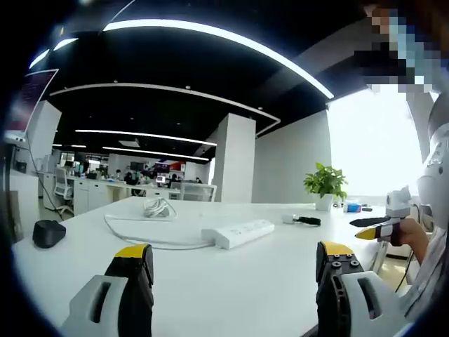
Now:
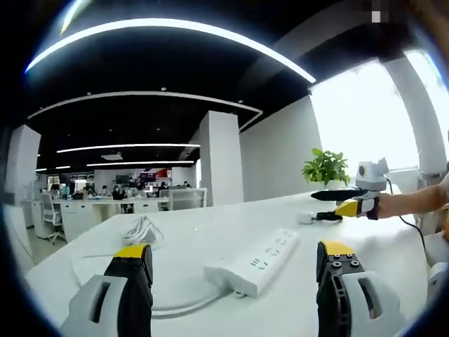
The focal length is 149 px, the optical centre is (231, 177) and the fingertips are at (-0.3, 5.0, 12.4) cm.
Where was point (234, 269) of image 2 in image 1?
[219, 230]
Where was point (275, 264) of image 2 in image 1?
[248, 236]
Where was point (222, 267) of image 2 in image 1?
[212, 229]
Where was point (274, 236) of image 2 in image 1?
[254, 222]
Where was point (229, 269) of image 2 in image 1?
[216, 230]
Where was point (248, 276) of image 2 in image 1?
[226, 235]
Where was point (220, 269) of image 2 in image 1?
[211, 231]
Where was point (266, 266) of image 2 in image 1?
[239, 234]
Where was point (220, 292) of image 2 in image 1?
[207, 244]
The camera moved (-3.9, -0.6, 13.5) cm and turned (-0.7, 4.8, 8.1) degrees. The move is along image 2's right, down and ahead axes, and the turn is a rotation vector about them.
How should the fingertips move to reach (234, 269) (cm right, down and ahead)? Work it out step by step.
Same point in image 1: (219, 230)
Lens distortion: too large to triangulate
Depth by eye ≈ 16.7 cm
Right of the camera ≈ 0.3 cm
Down from the camera ≈ 11.8 cm
From the fingertips = (right, down, depth) - fingertips = (0.3, 11.8, 16.7) - (-0.3, 5.0, 12.4) = (0.6, 6.8, 4.3) cm
Between the fingers? no
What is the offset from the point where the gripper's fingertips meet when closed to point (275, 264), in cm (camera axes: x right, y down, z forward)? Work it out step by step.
Same point in image 1: (248, 236)
Lens distortion: too large to triangulate
Depth by eye ≈ 18.8 cm
Right of the camera ≈ 6.5 cm
Down from the camera ≈ 12.9 cm
From the fingertips = (right, down, depth) - fingertips = (6.5, 12.9, 18.8) - (-0.3, 5.0, 12.4) = (6.8, 7.9, 6.4) cm
Between the fingers? no
